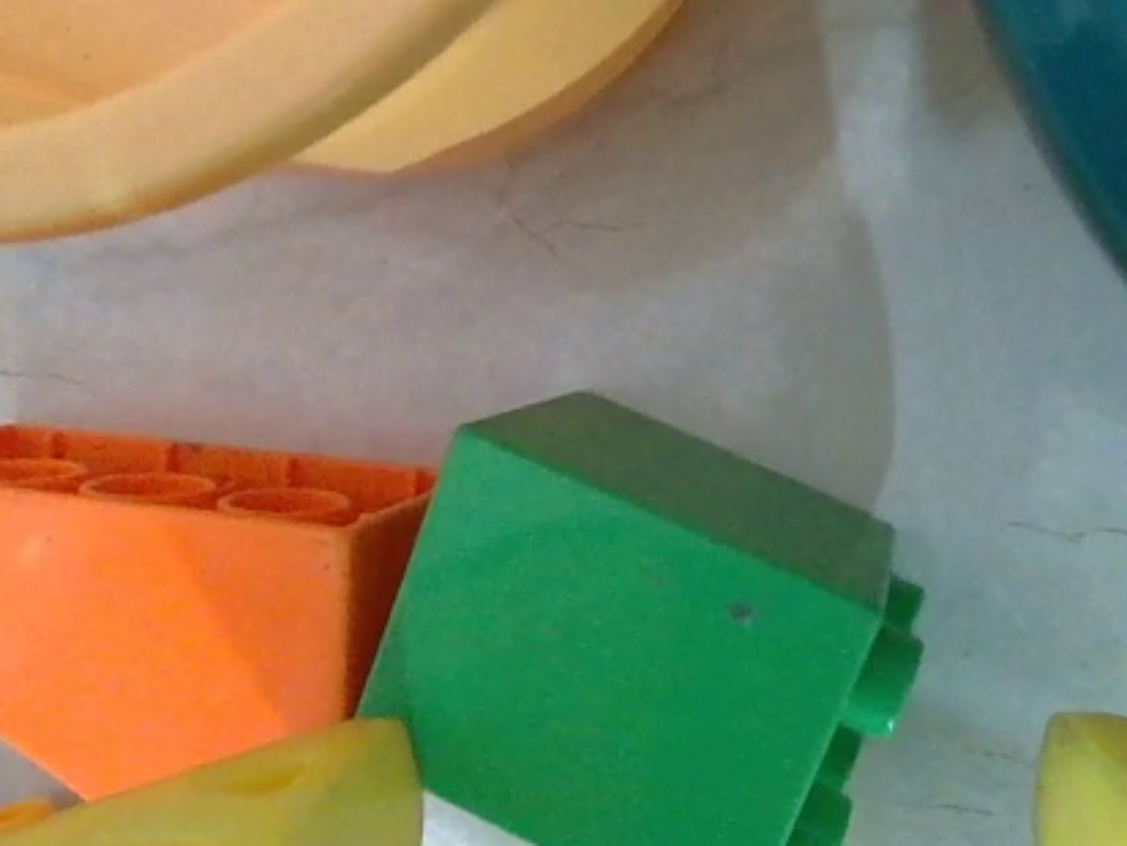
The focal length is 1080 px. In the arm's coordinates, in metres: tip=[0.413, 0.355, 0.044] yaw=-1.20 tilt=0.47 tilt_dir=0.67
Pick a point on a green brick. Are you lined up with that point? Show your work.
Green brick: pixel (648, 650)
Going straight down, the gripper lands at: (722, 773)
Offset right in the image ~ -0.004 m
Offset up in the image ~ 0.014 m
Image right, in the arm's axes = (cos(yaw), sin(yaw)) = (cos(-1.20), sin(-1.20)) = (0.362, -0.932)
Image up, in the arm's axes = (-sin(yaw), cos(yaw)) = (0.932, 0.362)
Move = offset right * image right + offset up * image up = -0.004 * (0.362, -0.932) + 0.014 * (0.932, 0.362) = (0.012, 0.009) m
Target = tip + move = (0.413, 0.355) + (0.012, 0.009) = (0.425, 0.364) m
Distance to move = sqrt(0.012**2 + 0.009**2) = 0.015 m
Lined up (within 0.02 m)? 0.015 < 0.02, so yes
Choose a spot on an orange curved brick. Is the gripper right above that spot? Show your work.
Orange curved brick: pixel (132, 639)
Going straight down, the gripper lands at: (722, 773)
Offset right in the image ~ -0.054 m
Offset up in the image ~ 0.011 m
Image right, in the arm's axes = (cos(yaw), sin(yaw)) = (cos(-1.20), sin(-1.20)) = (0.362, -0.932)
Image up, in the arm's axes = (-sin(yaw), cos(yaw)) = (0.932, 0.362)
Move = offset right * image right + offset up * image up = -0.054 * (0.362, -0.932) + 0.011 * (0.932, 0.362) = (-0.009, 0.054) m
Target = tip + move = (0.413, 0.355) + (-0.009, 0.054) = (0.404, 0.409) m
Distance to move = sqrt((-0.009)**2 + 0.054**2) = 0.055 m
Lined up (within 0.02 m)? 0.055 >= 0.02, so no
